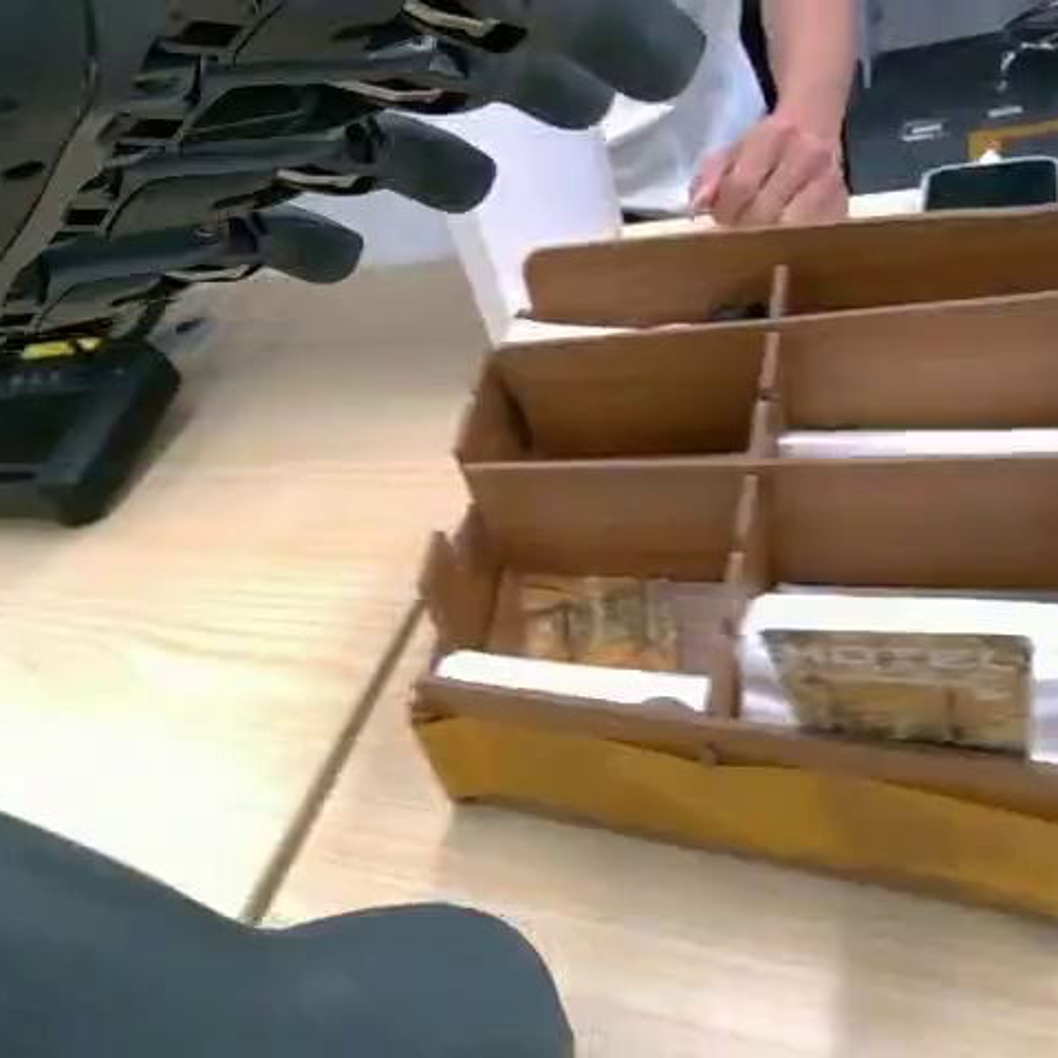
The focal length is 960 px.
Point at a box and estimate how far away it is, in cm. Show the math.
Pixel: (955, 320)
Edge pixels: (768, 855), (816, 227)
Size in the image = sqrt((816 - 768)^2 + (855 - 227)^2) = 630 px
True size ≈ 19.1 cm
Depth = focal length * true size / size in the image = 960 * 19.1 / 630 = 29.1 cm
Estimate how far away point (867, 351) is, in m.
0.282
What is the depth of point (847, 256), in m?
0.295
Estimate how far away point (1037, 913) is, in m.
0.259
